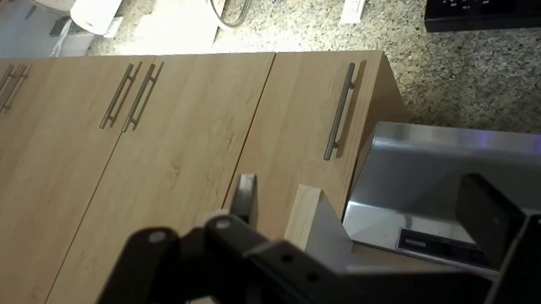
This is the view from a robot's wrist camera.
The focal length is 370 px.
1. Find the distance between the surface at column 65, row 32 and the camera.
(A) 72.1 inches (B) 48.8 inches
A
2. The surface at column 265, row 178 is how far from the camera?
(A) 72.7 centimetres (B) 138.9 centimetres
A
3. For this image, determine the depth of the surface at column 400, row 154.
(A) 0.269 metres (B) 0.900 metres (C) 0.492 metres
C
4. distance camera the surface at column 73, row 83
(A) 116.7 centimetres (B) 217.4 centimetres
A
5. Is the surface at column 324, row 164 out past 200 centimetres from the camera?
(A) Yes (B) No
B
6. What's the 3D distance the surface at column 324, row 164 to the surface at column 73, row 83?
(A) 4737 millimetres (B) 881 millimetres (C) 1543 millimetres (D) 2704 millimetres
B
